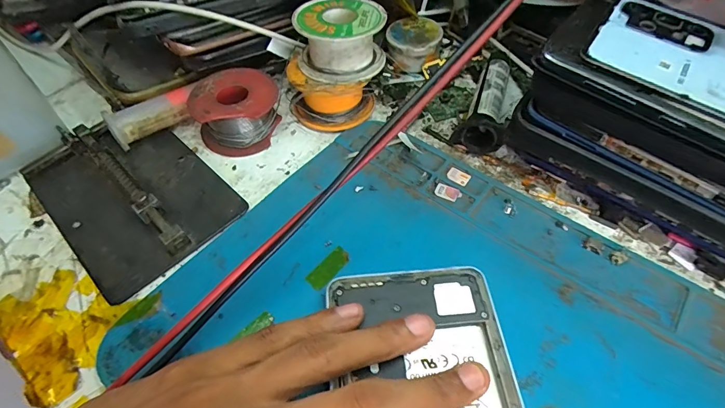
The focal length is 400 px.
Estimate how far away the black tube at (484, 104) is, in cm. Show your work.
Edges: (509, 67), (467, 151)
True size ≈ 5.9 cm
Apparent size = √((509 − 467)² + (151 − 67)²) = 94 px
Depth = focal length × true size ÷ apparent size = 400 × 5.9 ÷ 94 = 25.1 cm
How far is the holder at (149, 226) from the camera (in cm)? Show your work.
Edges: (75, 256), (205, 162)
True size ≈ 8.7 cm
Apparent size = √((205 − 75)² + (256 − 162)²) = 160 px
Depth = focal length × true size ÷ apparent size = 400 × 8.7 ÷ 160 = 21.7 cm
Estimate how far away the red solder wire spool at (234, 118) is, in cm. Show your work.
Edges: (190, 115), (280, 116)
True size ≈ 5.5 cm
Apparent size = √((280 − 190)² + (116 − 115)²) = 90 px
Depth = focal length × true size ÷ apparent size = 400 × 5.5 ÷ 90 = 24.4 cm
